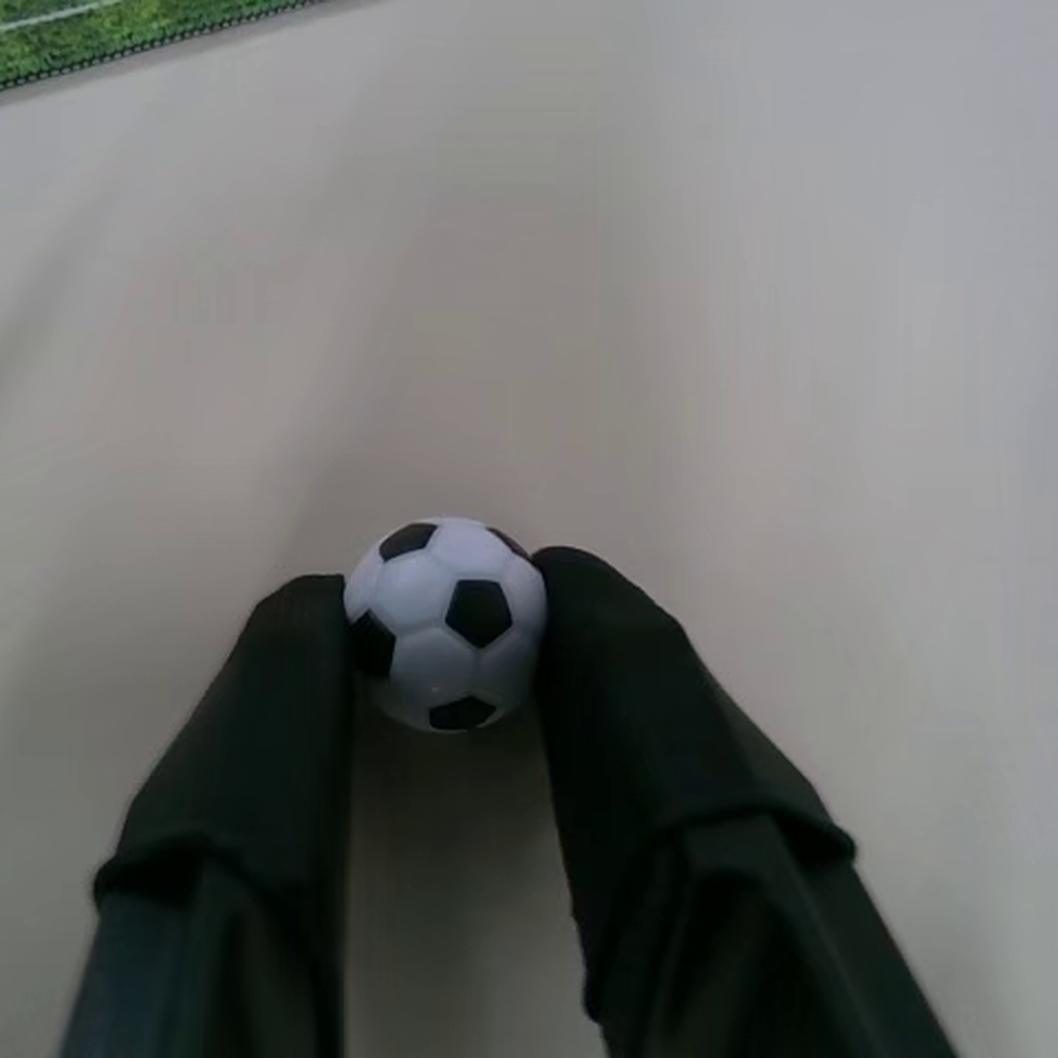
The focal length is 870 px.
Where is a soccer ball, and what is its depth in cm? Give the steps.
Location: (446, 596)
Edges: (428, 519), (471, 728)
Span in the image = √((471 − 428)² + (728 − 519)²) = 213 px
True span ≈ 2.1 cm
Depth = focal length × true span ÷ span in the image = 870 × 2.1 ÷ 213 = 8.6 cm
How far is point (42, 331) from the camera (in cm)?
12.8
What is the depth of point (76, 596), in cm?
10.8
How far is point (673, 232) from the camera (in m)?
0.141
